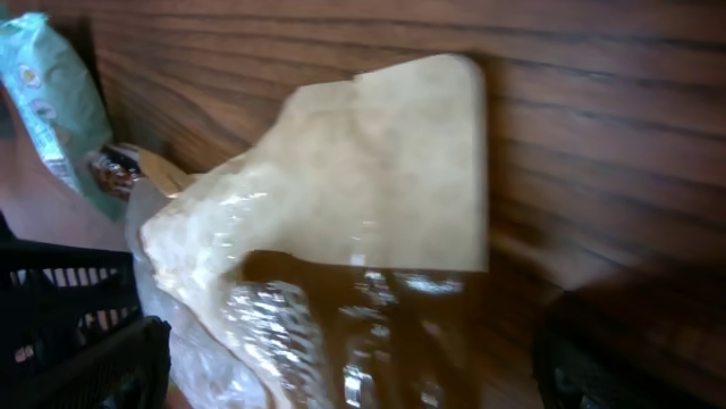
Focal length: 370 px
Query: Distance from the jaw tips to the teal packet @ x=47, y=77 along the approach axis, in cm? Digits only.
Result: 13.1
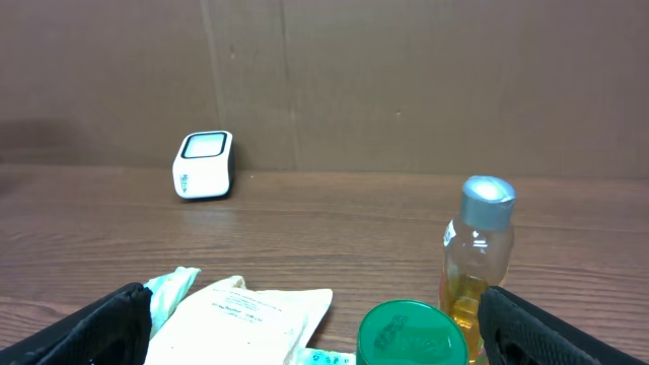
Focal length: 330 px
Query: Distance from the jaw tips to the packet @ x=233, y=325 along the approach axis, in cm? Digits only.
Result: 12.4
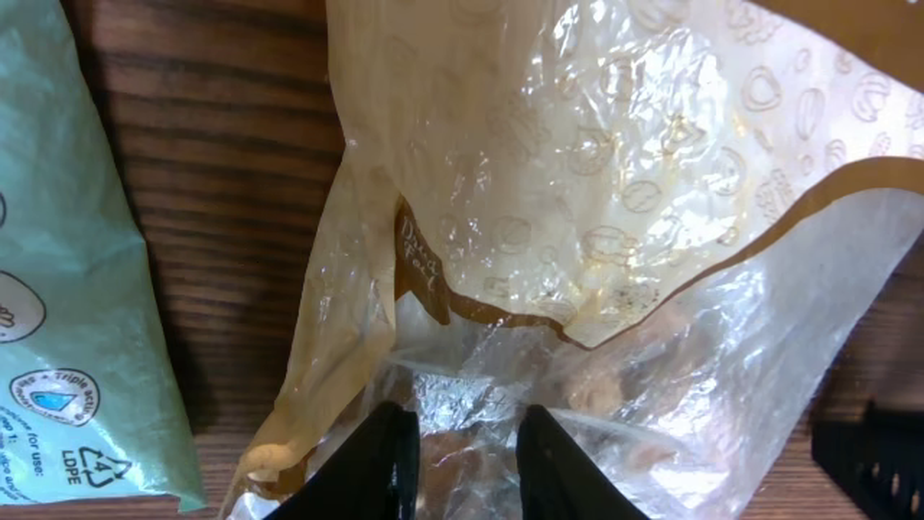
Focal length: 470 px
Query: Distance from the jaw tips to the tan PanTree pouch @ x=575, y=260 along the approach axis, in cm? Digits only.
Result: 1.9
